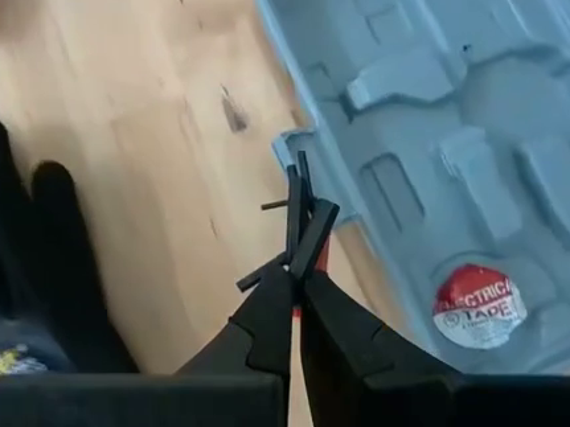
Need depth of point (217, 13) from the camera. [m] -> approx. 0.197 m
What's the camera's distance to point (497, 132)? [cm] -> approx. 19.4 cm
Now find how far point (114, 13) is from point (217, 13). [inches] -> approx. 1.9 in
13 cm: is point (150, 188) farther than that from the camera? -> yes
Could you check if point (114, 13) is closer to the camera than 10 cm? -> no
